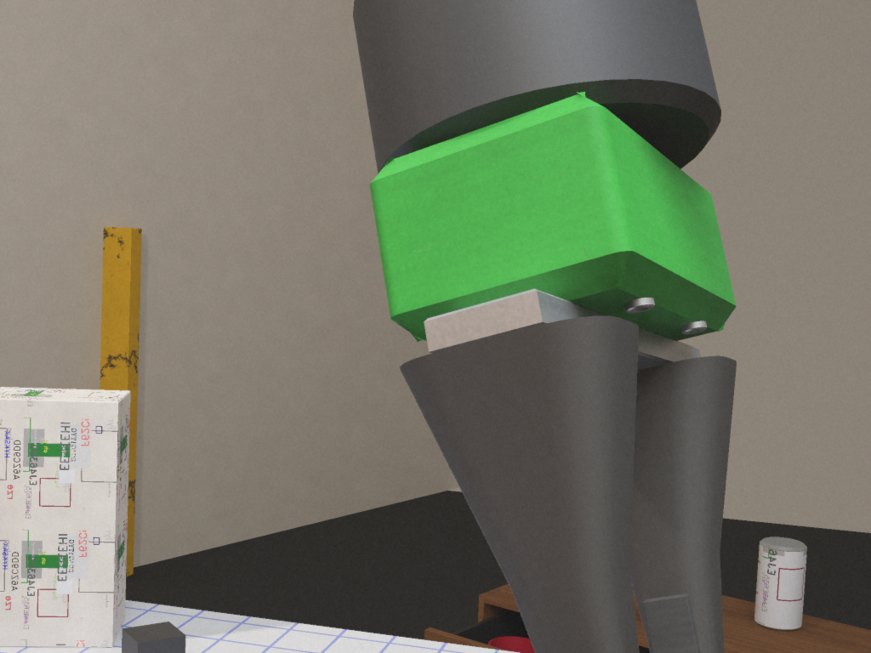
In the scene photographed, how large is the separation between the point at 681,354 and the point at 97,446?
66.3cm

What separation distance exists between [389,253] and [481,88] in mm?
33

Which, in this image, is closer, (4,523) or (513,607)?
(4,523)

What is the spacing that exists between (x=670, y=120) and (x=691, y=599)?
3.66 inches

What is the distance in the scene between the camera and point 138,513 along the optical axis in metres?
3.947

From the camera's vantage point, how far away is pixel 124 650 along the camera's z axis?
81.0 centimetres

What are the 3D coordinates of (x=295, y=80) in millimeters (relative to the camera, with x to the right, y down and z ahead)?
(-525, -923, 4367)

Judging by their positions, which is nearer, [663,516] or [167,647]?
[663,516]

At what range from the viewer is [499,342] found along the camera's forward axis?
181 millimetres

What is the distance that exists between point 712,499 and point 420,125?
9.5 cm

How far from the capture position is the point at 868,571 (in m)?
4.315

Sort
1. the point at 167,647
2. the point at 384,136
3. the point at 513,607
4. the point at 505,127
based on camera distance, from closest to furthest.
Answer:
the point at 505,127, the point at 384,136, the point at 167,647, the point at 513,607

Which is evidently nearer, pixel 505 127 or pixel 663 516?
pixel 505 127

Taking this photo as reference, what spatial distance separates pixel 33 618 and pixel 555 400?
757 millimetres

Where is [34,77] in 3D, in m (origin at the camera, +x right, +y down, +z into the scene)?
(-1.204, -0.747, 3.497)

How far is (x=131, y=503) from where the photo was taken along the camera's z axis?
12.555 feet

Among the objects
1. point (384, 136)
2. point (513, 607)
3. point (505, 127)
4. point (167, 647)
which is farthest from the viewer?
point (513, 607)

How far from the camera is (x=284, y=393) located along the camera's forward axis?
446.0cm

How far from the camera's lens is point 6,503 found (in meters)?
0.831

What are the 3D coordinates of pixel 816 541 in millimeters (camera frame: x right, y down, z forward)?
(1547, 873, 4736)

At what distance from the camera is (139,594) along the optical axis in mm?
3665

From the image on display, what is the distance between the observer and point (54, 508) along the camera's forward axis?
83.5 cm
